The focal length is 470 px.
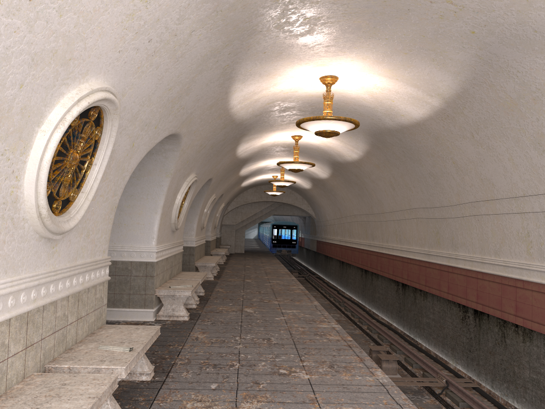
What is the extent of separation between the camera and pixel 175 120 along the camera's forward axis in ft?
19.3

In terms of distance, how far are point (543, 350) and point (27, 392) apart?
646 cm

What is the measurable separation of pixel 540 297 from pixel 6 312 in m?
6.47

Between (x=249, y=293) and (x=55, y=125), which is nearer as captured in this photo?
(x=55, y=125)

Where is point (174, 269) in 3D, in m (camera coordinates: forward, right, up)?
(9.97, -2.07, -1.37)

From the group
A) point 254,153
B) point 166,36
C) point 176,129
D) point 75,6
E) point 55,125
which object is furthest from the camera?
point 254,153

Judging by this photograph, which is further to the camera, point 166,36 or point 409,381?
point 409,381

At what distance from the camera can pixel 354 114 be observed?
369 inches

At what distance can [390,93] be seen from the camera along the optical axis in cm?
767

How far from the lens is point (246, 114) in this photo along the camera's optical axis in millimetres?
8606

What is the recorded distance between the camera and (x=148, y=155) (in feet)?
23.9

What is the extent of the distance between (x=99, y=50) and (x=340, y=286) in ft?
61.0

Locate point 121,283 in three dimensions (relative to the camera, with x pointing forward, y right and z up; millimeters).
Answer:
(7817, -2508, -1300)

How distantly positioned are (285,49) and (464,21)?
212 centimetres

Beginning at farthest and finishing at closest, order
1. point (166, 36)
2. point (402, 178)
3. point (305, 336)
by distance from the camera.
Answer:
point (402, 178)
point (305, 336)
point (166, 36)

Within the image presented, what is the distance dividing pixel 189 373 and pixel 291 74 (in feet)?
14.6

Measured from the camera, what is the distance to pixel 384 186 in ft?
40.8

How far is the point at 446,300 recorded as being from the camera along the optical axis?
9.79 meters

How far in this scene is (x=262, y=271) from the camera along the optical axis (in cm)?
1706

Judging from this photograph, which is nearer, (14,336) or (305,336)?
(14,336)

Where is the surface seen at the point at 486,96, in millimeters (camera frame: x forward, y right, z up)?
(6105, 2771, 1394)

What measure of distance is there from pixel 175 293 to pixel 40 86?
5.60m

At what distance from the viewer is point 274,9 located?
4718mm
